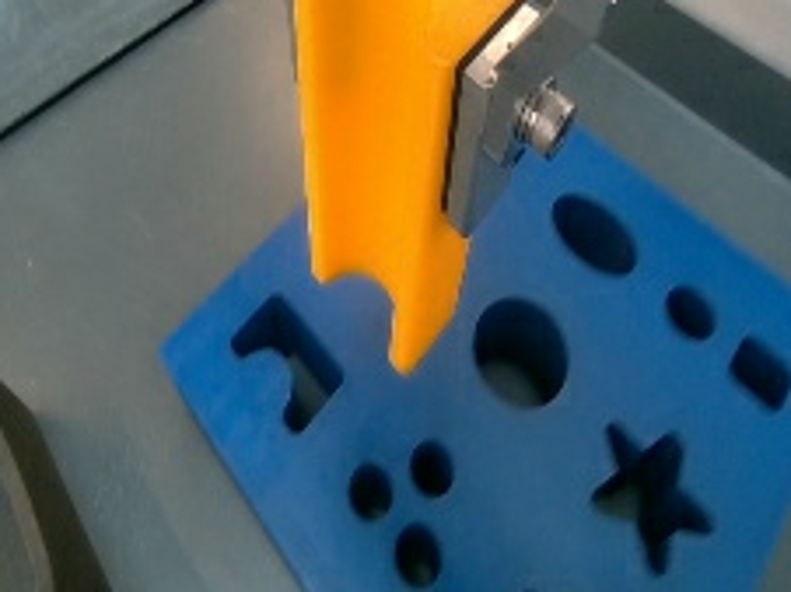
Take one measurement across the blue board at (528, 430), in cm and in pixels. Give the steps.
Real size ≈ 23.7 cm
Edge pixels: (302, 578), (769, 275)
Size in the image = sqrt((769 - 302)^2 + (578 - 275)^2) = 557 px
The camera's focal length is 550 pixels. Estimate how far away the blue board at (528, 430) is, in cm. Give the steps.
Distance = focal length * real size / size in the image = 550 * 23.7 / 557 = 23.4 cm
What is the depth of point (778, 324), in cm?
24.6
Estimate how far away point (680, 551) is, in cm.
20.6
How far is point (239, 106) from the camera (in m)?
0.395
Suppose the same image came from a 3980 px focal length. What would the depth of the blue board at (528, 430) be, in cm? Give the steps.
Distance = focal length * real size / size in the image = 3980 * 23.7 / 557 = 169.3 cm
